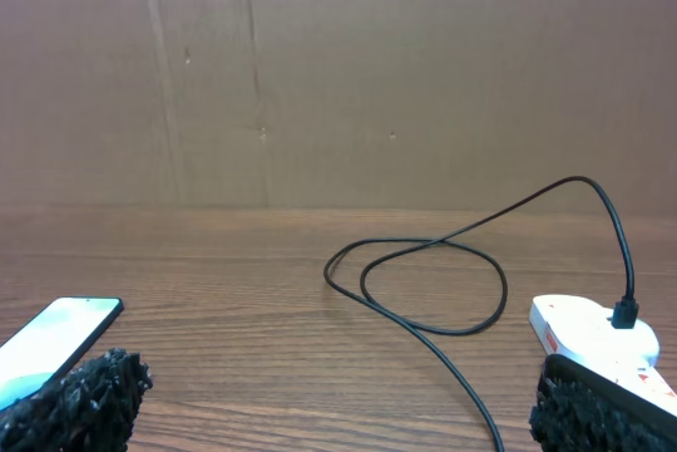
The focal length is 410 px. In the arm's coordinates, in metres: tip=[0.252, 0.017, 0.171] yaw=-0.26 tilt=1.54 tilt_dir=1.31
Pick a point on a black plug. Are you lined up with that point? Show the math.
Black plug: pixel (626, 309)
Where the gripper would land if it went straight down: below the image
Offset right in the image ≈ 0.203 m
Offset up in the image ≈ 0.168 m
Image right, in the arm's axes = (cos(yaw), sin(yaw)) = (cos(-0.26), sin(-0.26)) = (0.966, -0.257)
Image up, in the arm's axes = (-sin(yaw), cos(yaw)) = (0.257, 0.966)
Move = offset right * image right + offset up * image up = 0.203 * (0.966, -0.257) + 0.168 * (0.257, 0.966) = (0.239, 0.110) m
Target = tip + move = (0.252, 0.017) + (0.239, 0.110) = (0.491, 0.127) m
Distance to move = sqrt(0.239^2 + 0.110^2) = 0.263 m
Lined up (within 0.02 m)? 0.263 >= 0.02, so no
